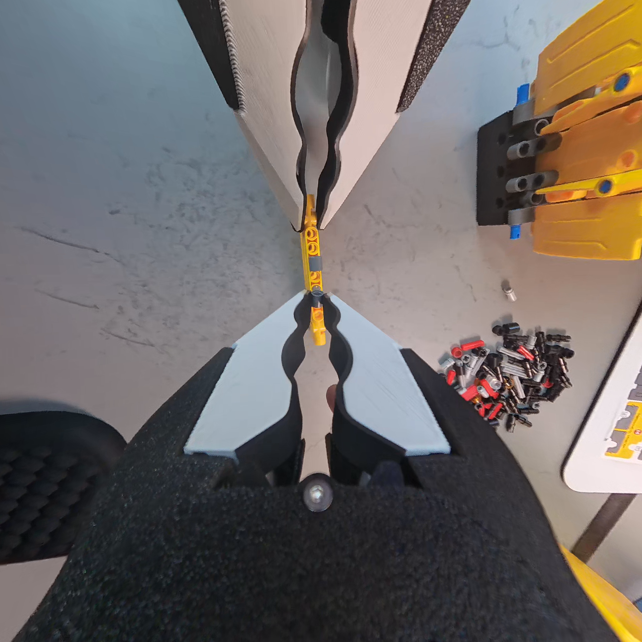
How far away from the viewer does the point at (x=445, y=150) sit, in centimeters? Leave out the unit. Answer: 16.4
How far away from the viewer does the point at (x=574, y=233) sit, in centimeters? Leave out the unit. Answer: 12.0
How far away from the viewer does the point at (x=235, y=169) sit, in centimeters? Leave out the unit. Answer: 16.0
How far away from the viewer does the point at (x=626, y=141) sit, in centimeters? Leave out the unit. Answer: 10.6
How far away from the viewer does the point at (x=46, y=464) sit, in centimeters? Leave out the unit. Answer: 18.9
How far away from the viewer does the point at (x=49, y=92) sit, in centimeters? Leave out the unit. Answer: 14.2
